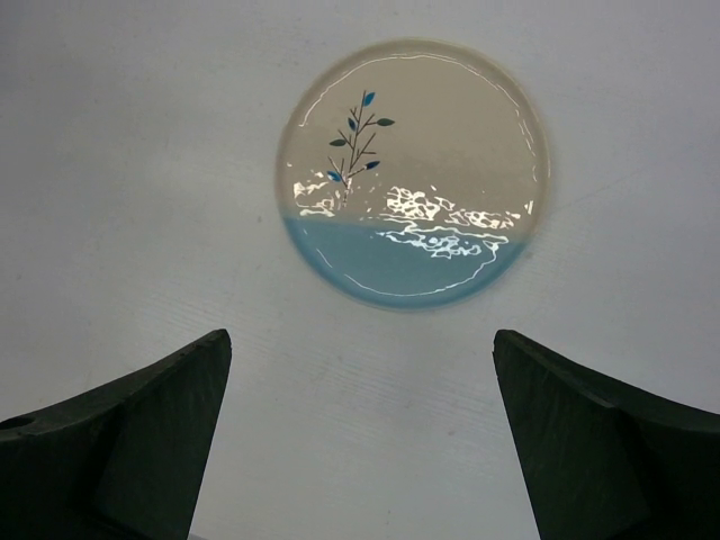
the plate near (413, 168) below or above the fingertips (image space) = above
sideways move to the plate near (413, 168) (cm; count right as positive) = 4
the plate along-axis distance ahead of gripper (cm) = 21
